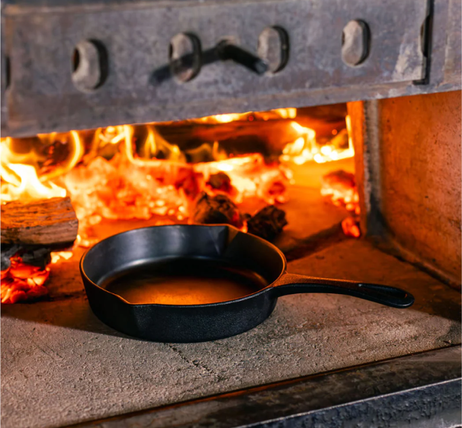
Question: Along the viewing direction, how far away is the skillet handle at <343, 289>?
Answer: 97.9 cm

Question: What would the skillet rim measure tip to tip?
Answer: 24.5 cm

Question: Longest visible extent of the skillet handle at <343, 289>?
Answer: 15.9 cm

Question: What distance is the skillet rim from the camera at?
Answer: 98.5 cm

